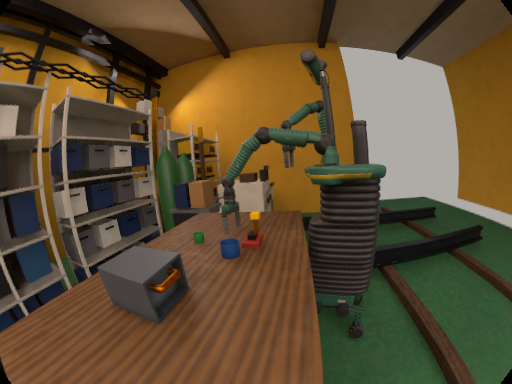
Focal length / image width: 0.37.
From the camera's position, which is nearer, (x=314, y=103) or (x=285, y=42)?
(x=314, y=103)

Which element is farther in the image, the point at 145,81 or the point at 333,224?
the point at 145,81

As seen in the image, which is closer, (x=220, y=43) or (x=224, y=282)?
(x=224, y=282)

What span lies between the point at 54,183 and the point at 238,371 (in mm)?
2300

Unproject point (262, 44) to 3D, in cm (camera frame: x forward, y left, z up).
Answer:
(384.6, -17.0, 386.2)

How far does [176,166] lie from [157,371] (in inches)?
90.58

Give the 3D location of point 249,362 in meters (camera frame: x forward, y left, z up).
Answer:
(0.291, 0.014, -0.374)

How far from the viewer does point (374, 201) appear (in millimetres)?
850

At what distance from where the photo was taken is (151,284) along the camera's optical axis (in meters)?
0.440

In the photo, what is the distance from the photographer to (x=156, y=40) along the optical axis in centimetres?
292.3

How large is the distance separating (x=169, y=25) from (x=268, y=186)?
4045mm

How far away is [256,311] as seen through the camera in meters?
0.469

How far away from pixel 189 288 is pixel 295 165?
3.947 meters

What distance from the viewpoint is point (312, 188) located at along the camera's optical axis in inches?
167.12

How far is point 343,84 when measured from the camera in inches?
145.67

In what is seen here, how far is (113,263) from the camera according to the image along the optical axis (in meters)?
0.455

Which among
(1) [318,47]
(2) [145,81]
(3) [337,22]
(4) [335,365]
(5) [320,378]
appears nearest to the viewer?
(5) [320,378]

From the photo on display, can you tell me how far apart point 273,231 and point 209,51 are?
5.076m

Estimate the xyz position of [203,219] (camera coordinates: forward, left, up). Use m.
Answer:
(1.522, 0.441, -0.231)

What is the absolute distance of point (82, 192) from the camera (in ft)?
4.159

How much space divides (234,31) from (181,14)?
4.409 ft

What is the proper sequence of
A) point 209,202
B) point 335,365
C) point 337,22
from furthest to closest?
point 337,22 → point 209,202 → point 335,365

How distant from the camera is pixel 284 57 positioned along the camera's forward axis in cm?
384.0
